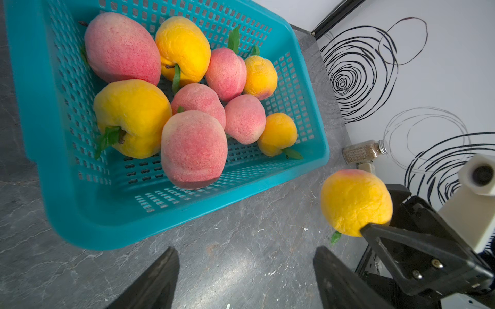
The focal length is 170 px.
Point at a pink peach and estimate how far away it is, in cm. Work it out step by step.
Pixel: (196, 97)
Edge pixels: (175, 95), (224, 109)
Size in pixels = sqrt((224 - 175)^2 + (109 - 95)^2) = 51 px
True size: about 6.4 cm
Depth = focal length * true size / size in pixels = 170 * 6.4 / 51 = 21.3 cm
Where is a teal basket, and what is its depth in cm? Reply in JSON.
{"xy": [88, 201], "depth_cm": 12.2}
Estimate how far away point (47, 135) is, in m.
0.106
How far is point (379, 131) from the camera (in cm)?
63.6
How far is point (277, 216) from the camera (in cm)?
34.9
